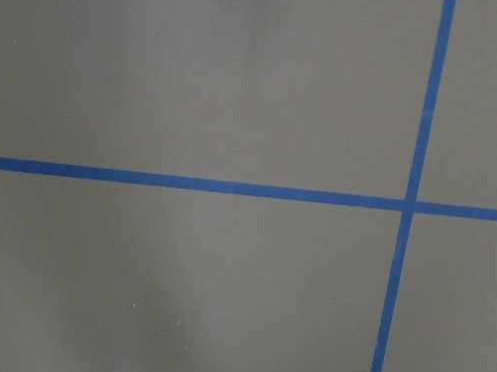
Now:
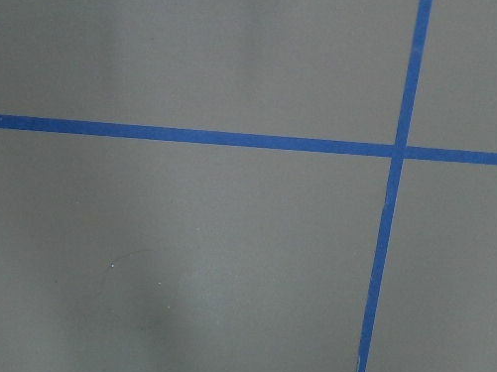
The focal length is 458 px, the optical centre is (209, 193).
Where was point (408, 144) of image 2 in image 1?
[418, 199]
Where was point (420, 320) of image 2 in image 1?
[426, 367]
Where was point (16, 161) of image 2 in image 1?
[50, 204]
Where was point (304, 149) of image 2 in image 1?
[319, 201]
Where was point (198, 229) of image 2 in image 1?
[217, 273]
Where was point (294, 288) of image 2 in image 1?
[305, 332]
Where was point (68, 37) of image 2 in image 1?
[105, 93]
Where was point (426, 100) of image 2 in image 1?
[435, 159]
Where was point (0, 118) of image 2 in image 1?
[37, 164]
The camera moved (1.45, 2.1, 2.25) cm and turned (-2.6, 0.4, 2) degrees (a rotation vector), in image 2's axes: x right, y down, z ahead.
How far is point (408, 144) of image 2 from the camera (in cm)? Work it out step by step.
In image 1: (418, 199)
Lens distortion: small
Without the rotation = (418, 199) rotated by (2.6, -0.4, -2) degrees = (414, 171)
Parallax in y = 171 - 144 = 27 px
Pixels from centre = 171 - 193 = -22 px
Depth = (focal length * move down - pixels from centre * move ahead) / parallax = (458 * 2.1 - (-22) * 2.25) / 27 = (961.8 - (-49.5)) / 27 = 1011.3 / 27 = 37.5 cm
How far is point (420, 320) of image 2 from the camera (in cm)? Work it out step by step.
In image 1: (426, 367)
Lens distortion: small
Without the rotation = (426, 367) rotated by (2.6, -0.4, -2) degrees = (424, 336)
Parallax in y = 336 - 320 = 16 px
Pixels from centre = 336 - 193 = 143 px
Depth = (focal length * move down - pixels from centre * move ahead) / parallax = (458 * 2.1 - 143 * 2.25) / 16 = (961.8 - 321.75) / 16 = 640.05 / 16 = 40.0 cm
